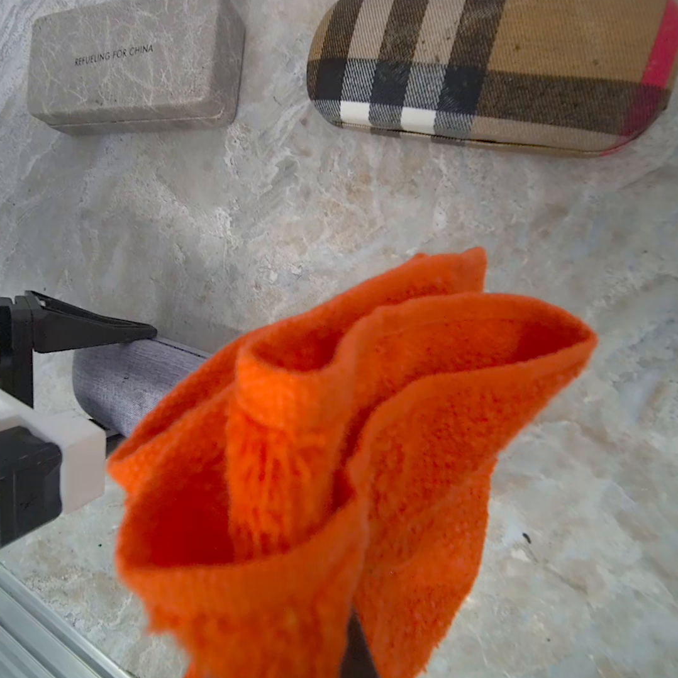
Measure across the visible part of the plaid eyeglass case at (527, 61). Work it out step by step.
Real size: about 16.0 cm
Opposite edges: (312, 42), (675, 75)
Apparent size = sqrt((675 - 312)^2 + (75 - 42)^2) = 364 px
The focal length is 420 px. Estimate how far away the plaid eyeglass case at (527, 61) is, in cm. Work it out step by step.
Distance = focal length * real size / apparent size = 420 * 16.0 / 364 = 18.5 cm
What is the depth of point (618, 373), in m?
0.198
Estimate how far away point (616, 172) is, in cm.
19.9
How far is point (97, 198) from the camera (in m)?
0.326
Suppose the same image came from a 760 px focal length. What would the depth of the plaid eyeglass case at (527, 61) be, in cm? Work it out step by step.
Distance = focal length * real size / apparent size = 760 * 16.0 / 364 = 33.4 cm
